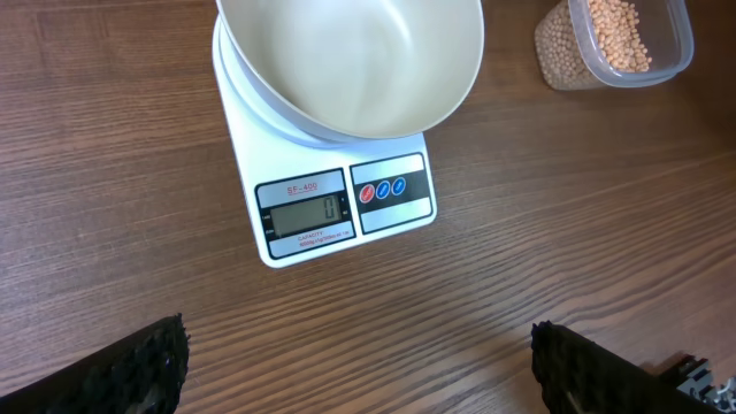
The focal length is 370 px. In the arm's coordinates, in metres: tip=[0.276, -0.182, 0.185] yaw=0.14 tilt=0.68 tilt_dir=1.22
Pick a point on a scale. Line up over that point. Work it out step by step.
Scale: pixel (338, 194)
Going straight down, the gripper lands at: (272, 285)
Error right in the picture ≈ 0.045 m
Error up in the picture ≈ 0.068 m
Picture right, in the arm's axes = (cos(yaw), sin(yaw)) = (cos(0.14), sin(0.14)) = (0.990, 0.140)
Picture up, in the arm's axes = (-sin(yaw), cos(yaw)) = (-0.140, 0.990)
Move = error right × picture right + error up × picture up = 0.045 × (0.990, 0.140) + 0.068 × (-0.140, 0.990) = (0.035, 0.074) m
Target = tip + move = (0.276, -0.182) + (0.035, 0.074) = (0.311, -0.108) m
Distance to move = √(0.035² + 0.074²) = 0.082 m
Lined up to begin with (within 0.02 m)? 0.082 ≥ 0.02, so no
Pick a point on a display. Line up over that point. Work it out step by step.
Display: pixel (307, 214)
Going straight down, the gripper lands at: (272, 285)
Error right in the picture ≈ 0.022 m
Error up in the picture ≈ 0.053 m
Picture right, in the arm's axes = (cos(yaw), sin(yaw)) = (cos(0.14), sin(0.14)) = (0.990, 0.140)
Picture up, in the arm's axes = (-sin(yaw), cos(yaw)) = (-0.140, 0.990)
Move = error right × picture right + error up × picture up = 0.022 × (0.990, 0.140) + 0.053 × (-0.140, 0.990) = (0.014, 0.056) m
Target = tip + move = (0.276, -0.182) + (0.014, 0.056) = (0.290, -0.126) m
Distance to move = √(0.014² + 0.056²) = 0.058 m
Lined up to begin with (within 0.02 m)? 0.058 ≥ 0.02, so no
